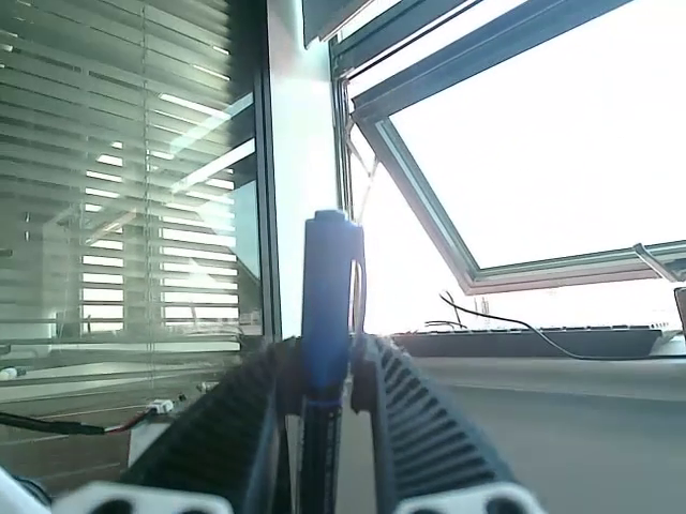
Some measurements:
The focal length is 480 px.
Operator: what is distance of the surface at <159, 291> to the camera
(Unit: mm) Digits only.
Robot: 779
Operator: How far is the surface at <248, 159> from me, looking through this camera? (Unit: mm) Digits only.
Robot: 926
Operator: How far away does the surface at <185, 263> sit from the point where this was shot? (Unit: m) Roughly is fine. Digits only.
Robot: 0.82
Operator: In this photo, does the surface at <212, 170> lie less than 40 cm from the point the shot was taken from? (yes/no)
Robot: no
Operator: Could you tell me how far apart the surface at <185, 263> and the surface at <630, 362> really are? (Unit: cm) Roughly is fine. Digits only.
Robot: 67
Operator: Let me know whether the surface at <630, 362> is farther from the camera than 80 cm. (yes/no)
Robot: no
